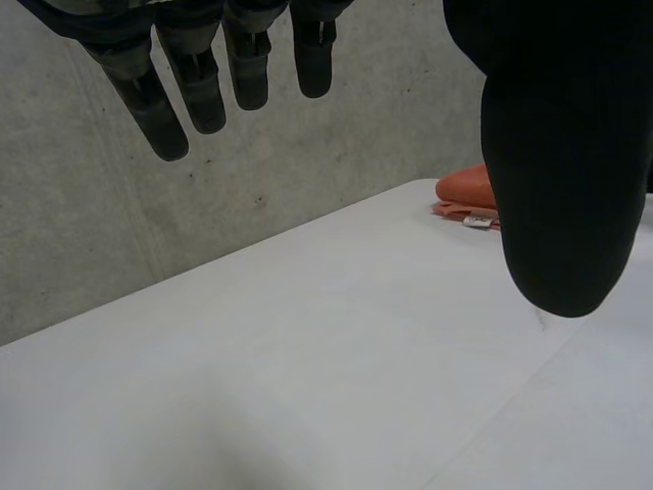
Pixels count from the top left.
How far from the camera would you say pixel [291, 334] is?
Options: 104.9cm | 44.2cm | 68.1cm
44.2cm
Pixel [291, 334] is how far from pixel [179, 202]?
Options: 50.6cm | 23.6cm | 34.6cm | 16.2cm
34.6cm
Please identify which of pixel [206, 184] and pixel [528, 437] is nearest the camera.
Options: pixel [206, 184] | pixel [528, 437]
pixel [528, 437]
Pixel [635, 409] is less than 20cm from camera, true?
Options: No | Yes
No
